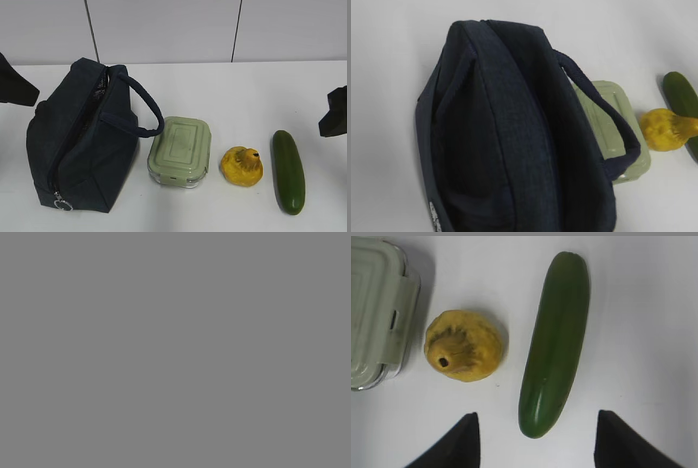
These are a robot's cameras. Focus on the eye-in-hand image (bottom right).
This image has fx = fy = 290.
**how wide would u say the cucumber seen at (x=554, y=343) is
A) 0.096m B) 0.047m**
B) 0.047m

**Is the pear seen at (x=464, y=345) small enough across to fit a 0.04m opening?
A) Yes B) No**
B) No

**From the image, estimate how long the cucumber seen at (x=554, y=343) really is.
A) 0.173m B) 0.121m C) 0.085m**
A) 0.173m

